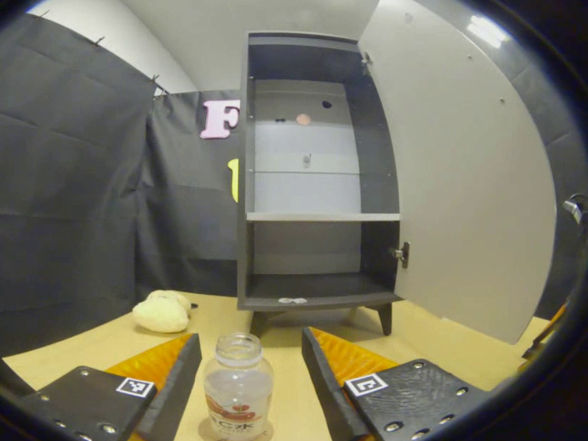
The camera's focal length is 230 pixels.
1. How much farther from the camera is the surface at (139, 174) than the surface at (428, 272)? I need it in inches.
22.8 in.
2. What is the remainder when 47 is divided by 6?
The remainder is 5.
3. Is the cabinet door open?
Yes, the cabinet door is open.
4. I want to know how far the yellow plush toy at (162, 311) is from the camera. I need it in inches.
17.0 in.
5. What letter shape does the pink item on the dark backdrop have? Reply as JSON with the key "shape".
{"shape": "letter F"}
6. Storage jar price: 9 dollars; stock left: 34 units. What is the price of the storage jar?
The storage jar costs 9 dollars.
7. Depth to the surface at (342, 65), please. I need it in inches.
24.8 in.
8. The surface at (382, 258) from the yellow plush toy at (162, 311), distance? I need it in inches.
22.2 in.
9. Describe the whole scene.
A dark cabinet with its door swung open stands on a pale wooden surface, in front of a black fabric backdrop. A clear jar sits between two gripper fingers in the foreground, and a pale yellow soft object lies to the left. Part of a pink letter and something yellow can be seen behind the cabinet.
